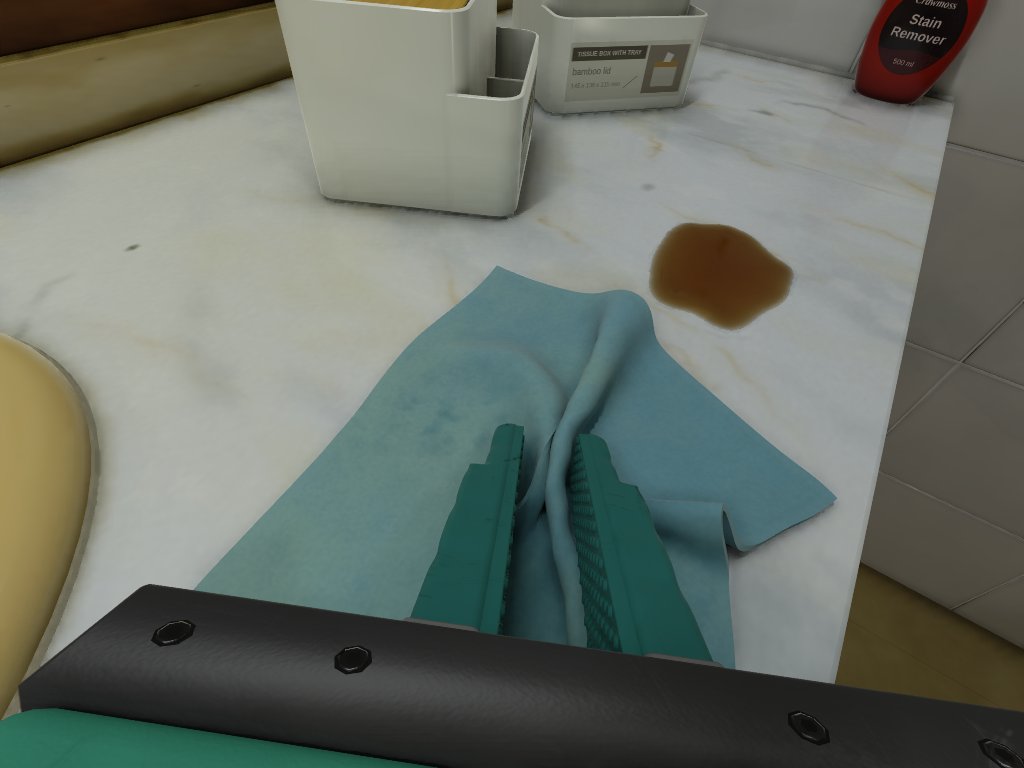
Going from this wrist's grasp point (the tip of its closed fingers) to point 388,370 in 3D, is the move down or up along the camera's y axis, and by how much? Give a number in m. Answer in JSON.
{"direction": "up", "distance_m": 0.036}

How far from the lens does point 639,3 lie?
447mm

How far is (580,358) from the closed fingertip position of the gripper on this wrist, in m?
0.07

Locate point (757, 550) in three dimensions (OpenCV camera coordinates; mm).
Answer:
(95, 64, 196)

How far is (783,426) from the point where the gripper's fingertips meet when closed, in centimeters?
11.8

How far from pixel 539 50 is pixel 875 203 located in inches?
12.19

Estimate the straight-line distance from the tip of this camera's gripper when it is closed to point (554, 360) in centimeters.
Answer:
6.5

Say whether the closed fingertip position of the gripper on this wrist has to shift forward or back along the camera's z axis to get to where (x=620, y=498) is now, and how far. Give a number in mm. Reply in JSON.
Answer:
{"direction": "back", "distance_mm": 60}

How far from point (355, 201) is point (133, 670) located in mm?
333

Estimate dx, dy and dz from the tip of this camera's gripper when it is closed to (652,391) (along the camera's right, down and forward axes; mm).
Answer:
(54, -26, 39)

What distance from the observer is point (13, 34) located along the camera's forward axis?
1.111ft

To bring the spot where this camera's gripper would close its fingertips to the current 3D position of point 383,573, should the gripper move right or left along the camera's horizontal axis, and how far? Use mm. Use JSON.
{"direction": "left", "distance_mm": 60}

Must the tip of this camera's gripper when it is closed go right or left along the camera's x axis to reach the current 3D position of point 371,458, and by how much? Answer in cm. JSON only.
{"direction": "left", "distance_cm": 7.3}

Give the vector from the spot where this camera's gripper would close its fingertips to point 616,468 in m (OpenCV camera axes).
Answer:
(0.030, 0.006, 0.009)

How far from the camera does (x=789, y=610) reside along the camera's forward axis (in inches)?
7.13

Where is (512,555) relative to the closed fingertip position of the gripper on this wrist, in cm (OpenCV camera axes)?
(-1.4, 3.3, -2.0)

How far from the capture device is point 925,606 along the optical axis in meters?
0.99

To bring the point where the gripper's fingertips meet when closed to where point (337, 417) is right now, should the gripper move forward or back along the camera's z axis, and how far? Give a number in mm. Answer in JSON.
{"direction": "forward", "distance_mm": 21}

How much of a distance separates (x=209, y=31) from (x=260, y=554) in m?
0.46

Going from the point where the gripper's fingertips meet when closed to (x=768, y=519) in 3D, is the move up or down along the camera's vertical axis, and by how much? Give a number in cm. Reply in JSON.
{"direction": "down", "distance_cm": 2.4}
